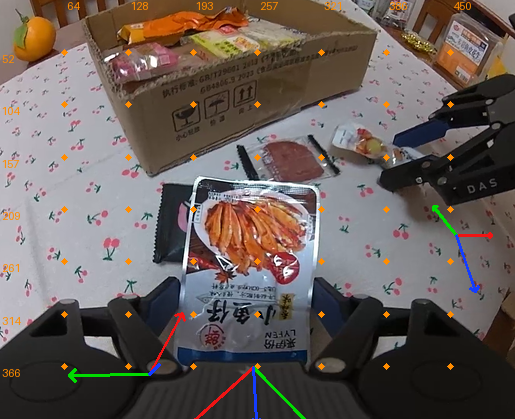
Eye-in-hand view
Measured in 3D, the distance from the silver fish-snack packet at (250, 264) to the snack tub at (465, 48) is 49.2 cm.
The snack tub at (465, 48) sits 32.4 cm from the camera.
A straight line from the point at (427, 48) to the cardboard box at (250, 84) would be 46.5 cm long.
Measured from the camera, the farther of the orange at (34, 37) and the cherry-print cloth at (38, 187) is the orange.
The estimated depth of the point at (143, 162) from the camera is 19.4 cm.
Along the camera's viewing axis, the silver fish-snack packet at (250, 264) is 15.2 cm out.
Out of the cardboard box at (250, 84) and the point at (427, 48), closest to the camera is the cardboard box at (250, 84).
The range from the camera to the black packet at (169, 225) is 16.9 cm.
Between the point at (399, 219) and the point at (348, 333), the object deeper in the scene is the point at (399, 219).
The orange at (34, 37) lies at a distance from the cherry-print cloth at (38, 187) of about 31.2 cm.
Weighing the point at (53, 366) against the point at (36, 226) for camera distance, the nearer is the point at (53, 366).
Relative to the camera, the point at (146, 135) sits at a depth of 17.2 cm.
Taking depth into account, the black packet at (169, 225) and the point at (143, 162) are 5.8 cm apart.
